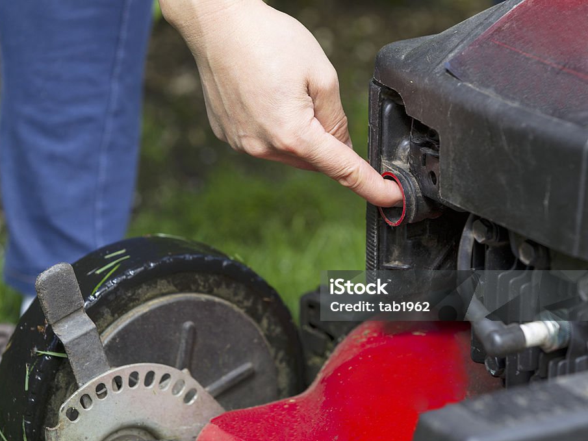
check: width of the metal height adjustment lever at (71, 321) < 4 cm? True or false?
true
